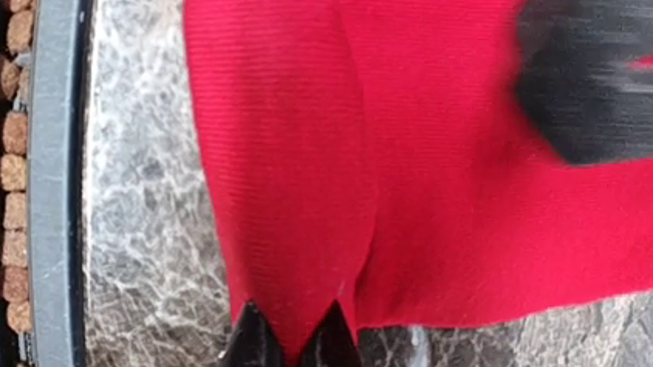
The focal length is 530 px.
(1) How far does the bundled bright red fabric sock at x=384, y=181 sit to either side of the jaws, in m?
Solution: 0.016 meters right
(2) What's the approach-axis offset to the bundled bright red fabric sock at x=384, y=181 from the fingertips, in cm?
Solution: approx. 2.4 centimeters
